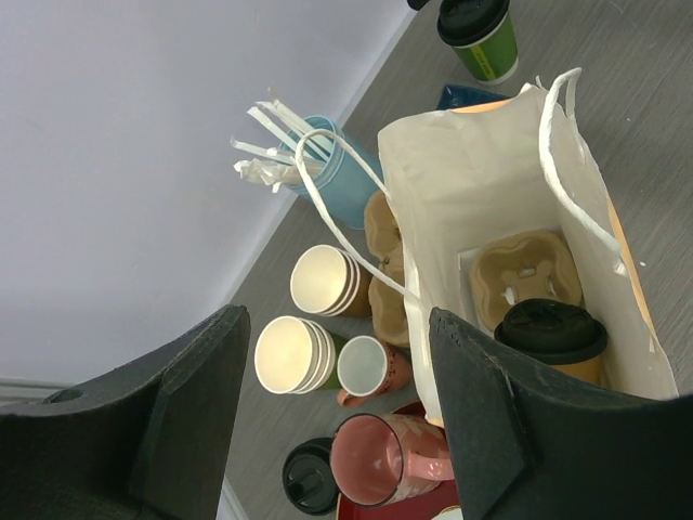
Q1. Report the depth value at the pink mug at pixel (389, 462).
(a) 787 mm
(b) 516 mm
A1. (b) 516 mm

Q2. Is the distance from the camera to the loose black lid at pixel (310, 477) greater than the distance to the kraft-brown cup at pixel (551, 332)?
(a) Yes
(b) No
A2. (a) Yes

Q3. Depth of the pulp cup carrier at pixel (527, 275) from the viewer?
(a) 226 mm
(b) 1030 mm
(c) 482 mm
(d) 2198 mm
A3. (c) 482 mm

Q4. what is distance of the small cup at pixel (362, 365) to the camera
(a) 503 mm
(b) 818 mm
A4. (a) 503 mm

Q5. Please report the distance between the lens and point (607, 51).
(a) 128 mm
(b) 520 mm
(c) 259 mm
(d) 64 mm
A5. (b) 520 mm

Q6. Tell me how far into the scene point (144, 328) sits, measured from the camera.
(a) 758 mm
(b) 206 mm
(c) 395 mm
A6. (a) 758 mm

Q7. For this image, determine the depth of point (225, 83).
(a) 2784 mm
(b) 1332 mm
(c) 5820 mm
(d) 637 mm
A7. (d) 637 mm

